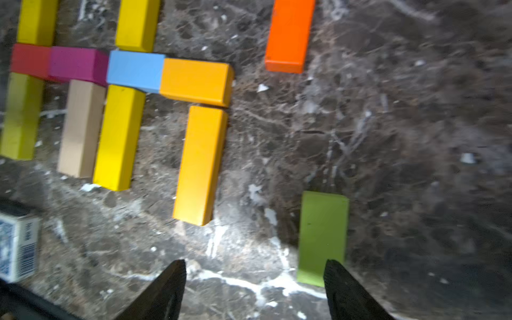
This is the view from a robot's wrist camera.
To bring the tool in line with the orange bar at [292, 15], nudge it right.
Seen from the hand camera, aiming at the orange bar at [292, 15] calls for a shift up.
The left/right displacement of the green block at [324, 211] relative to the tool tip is 4.9cm right.
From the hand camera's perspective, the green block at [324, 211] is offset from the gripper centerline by 0.4cm up.
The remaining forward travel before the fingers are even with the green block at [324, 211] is 3.7cm.
